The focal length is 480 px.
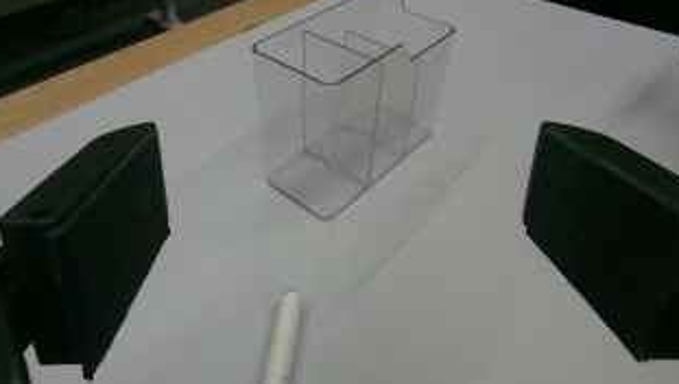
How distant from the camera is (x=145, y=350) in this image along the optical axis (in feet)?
0.80

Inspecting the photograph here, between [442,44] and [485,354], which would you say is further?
[442,44]

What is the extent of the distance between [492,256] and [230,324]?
6.24 inches

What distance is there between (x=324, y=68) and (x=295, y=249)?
0.11 metres

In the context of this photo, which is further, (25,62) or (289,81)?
(25,62)

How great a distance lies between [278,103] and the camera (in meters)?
0.27

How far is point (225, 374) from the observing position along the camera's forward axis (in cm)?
23.6

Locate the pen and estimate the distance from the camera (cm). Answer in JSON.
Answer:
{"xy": [278, 367], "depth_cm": 22.9}

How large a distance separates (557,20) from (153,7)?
1.99m

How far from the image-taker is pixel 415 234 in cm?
30.3

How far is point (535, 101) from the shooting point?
1.339 feet

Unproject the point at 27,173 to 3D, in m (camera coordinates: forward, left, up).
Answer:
(0.333, 0.229, 0.013)

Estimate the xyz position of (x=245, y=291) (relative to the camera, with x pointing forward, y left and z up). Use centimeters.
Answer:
(27.0, 5.4, -5.6)

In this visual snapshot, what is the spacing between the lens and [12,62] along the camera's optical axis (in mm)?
1727

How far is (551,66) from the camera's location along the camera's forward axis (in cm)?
45.0

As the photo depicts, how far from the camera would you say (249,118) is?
384mm

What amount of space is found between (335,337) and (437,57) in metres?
0.18

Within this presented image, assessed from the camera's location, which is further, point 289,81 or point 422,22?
point 422,22

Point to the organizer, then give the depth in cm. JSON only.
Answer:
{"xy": [348, 105], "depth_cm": 25.1}
